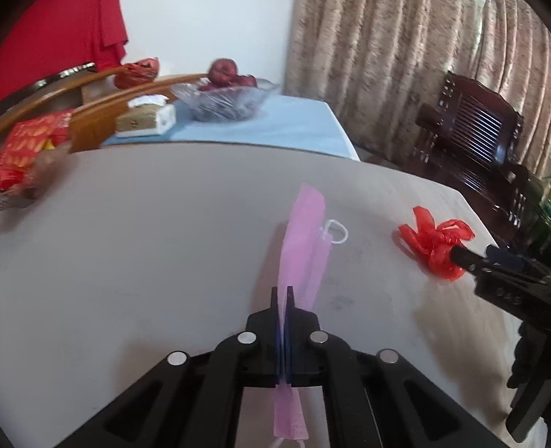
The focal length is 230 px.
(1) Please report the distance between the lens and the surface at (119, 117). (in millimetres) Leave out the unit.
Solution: 362
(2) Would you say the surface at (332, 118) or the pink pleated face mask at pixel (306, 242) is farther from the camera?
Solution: surface at (332, 118)
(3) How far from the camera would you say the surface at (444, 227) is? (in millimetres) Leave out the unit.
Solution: 183
